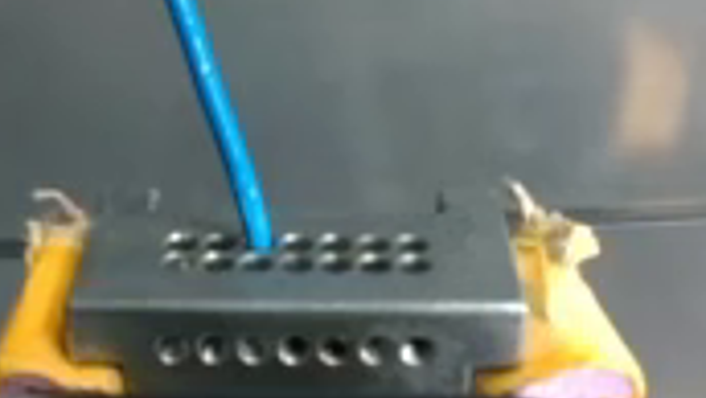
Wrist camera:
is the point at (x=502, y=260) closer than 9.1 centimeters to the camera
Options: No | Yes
No
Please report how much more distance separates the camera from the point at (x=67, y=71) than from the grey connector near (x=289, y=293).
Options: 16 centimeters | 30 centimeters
16 centimeters
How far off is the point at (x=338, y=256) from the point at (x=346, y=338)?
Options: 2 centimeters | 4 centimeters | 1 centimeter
1 centimeter
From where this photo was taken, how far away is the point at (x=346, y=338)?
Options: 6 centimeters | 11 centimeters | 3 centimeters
11 centimeters
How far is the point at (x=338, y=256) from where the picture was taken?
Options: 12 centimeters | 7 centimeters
12 centimeters
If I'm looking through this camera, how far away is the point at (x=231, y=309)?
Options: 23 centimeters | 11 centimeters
11 centimeters
